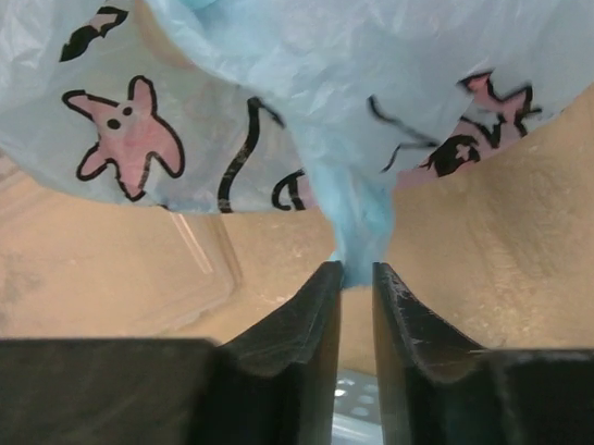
In this image, is the bag @ column 385, row 45 less than 0.041 m from the tips of the fingers? Answer yes or no. Answer: no
